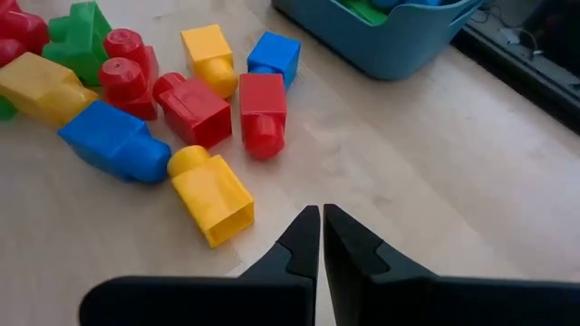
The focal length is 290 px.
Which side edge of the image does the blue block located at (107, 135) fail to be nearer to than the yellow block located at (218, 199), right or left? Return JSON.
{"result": "right"}
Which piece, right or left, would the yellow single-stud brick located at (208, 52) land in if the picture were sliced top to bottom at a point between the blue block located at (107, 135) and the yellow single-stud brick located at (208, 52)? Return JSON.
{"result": "right"}
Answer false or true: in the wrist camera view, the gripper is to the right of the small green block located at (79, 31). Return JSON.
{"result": "true"}
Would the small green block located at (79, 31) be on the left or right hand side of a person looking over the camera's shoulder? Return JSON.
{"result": "left"}
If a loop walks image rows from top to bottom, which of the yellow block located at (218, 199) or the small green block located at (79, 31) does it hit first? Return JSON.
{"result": "the small green block"}
